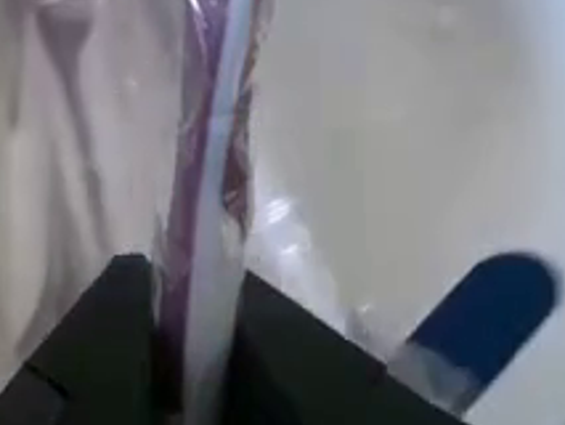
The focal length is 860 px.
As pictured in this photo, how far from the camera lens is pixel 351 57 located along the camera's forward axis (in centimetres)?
19.7

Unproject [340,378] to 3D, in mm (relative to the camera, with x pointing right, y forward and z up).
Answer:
(5, 77, -14)

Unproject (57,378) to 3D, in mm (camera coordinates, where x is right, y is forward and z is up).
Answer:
(-19, 72, -14)

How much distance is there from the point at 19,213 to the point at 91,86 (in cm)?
2.9

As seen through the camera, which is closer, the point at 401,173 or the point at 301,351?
the point at 301,351

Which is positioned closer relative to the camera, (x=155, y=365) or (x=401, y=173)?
(x=155, y=365)

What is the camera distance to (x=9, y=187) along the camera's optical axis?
160 millimetres

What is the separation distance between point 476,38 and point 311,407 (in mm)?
154

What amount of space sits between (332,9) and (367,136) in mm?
31

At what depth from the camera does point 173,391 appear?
88 mm

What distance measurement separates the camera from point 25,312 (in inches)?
6.62

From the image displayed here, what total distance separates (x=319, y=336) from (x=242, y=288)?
0.048ft

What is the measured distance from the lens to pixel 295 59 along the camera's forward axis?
0.622ft

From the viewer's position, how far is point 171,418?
87 mm

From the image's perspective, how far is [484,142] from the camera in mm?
217

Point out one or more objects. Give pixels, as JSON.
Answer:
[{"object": "purple handle", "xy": [210, 59]}]

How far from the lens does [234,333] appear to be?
0.288ft

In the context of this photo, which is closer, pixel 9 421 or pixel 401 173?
pixel 9 421
